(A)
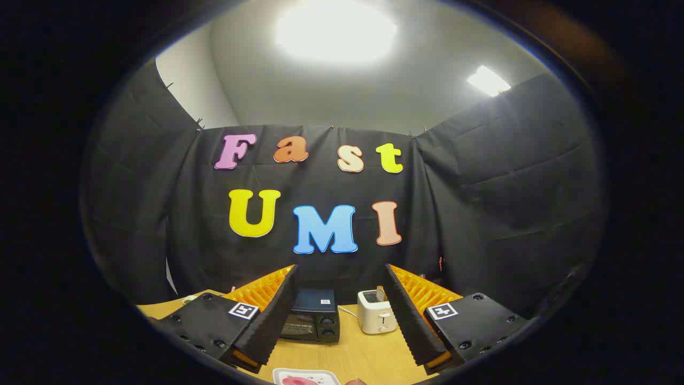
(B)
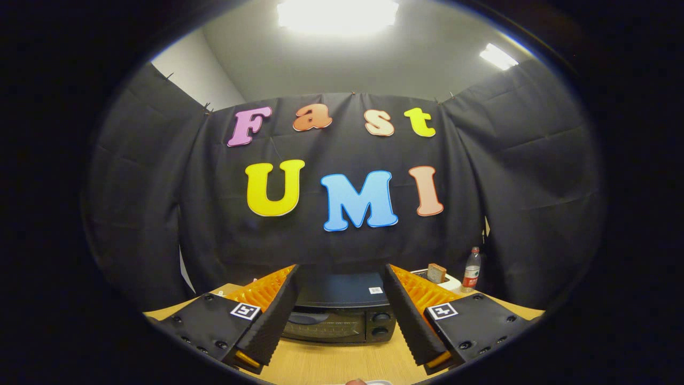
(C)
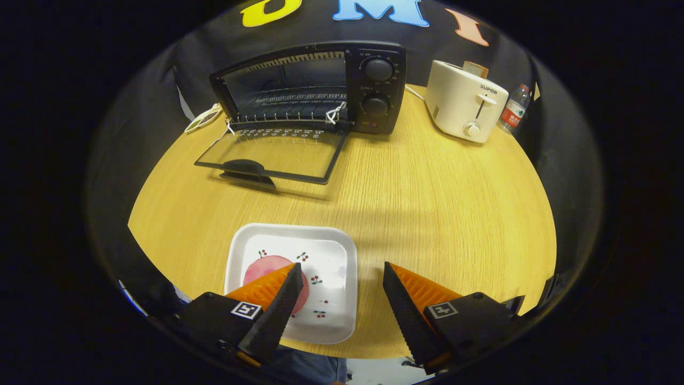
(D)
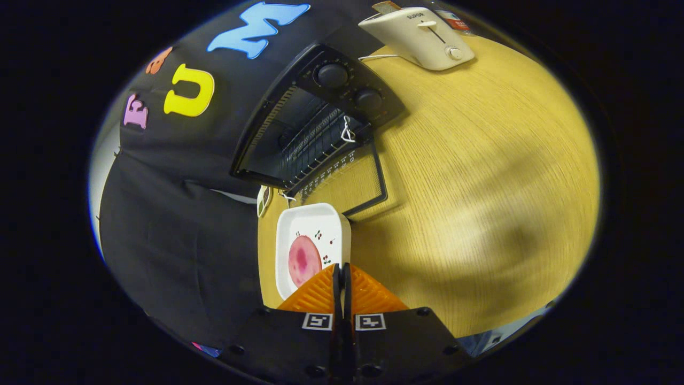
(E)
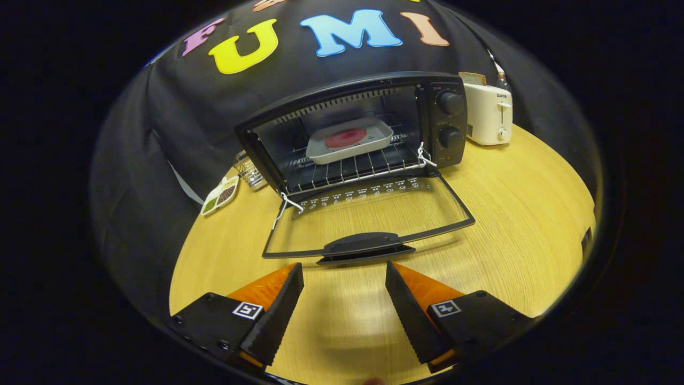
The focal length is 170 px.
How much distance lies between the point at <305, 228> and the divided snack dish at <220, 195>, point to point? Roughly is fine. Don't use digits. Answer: thirty-seven centimetres
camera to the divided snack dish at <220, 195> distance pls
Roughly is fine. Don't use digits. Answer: forty-four centimetres
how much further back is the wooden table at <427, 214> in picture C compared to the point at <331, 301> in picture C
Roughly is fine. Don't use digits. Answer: five centimetres
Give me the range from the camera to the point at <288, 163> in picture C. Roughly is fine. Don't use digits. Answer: twenty-six centimetres
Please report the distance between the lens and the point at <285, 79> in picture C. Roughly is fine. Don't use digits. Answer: thirty-four centimetres
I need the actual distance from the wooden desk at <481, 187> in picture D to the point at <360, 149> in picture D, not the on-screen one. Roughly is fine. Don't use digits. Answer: twenty centimetres
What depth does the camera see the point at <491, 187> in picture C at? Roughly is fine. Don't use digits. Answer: twenty-two centimetres
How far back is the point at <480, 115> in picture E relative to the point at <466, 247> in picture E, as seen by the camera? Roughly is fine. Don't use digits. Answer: six centimetres
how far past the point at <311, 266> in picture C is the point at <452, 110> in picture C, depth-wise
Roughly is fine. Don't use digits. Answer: six centimetres
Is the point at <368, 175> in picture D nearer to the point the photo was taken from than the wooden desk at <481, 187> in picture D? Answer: no
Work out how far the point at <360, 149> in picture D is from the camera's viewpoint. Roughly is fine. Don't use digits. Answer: twenty-nine centimetres
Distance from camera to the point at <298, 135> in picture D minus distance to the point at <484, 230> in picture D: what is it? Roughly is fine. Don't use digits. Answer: twenty-eight centimetres
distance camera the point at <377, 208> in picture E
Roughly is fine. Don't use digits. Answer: twenty-five centimetres
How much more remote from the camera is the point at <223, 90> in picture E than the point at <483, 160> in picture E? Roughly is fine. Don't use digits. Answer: eighteen centimetres
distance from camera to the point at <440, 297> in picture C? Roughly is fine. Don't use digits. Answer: eight centimetres
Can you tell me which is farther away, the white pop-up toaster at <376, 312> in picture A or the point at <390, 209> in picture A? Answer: the point at <390, 209> in picture A
